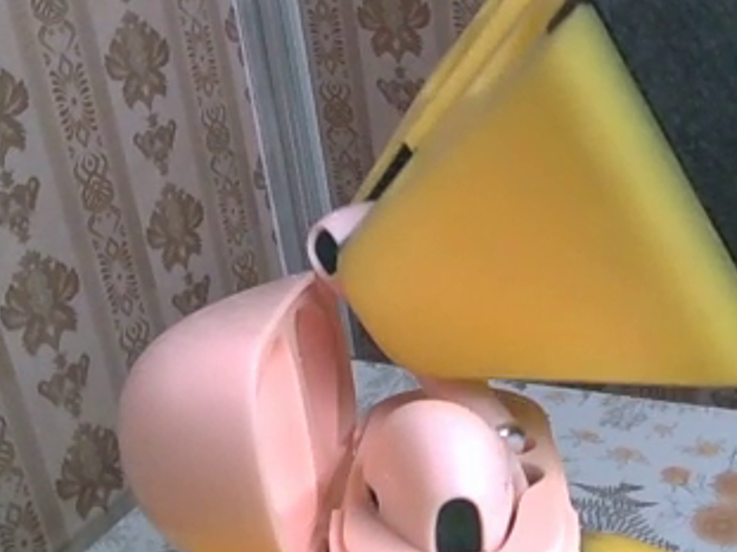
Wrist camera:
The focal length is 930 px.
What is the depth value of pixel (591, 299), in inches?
3.0
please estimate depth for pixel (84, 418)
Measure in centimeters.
69.1
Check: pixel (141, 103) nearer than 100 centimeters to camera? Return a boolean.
true
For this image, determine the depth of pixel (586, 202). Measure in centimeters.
7.2
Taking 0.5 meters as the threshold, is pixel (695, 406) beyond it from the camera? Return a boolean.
true
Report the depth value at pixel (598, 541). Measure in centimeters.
8.2
